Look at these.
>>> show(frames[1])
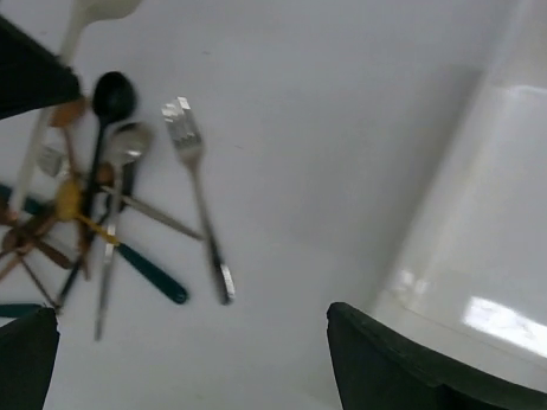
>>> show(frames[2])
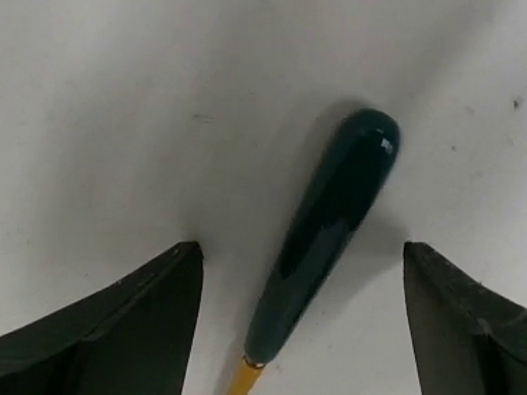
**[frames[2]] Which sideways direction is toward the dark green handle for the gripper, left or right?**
Right

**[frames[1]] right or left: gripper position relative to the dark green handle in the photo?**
Right

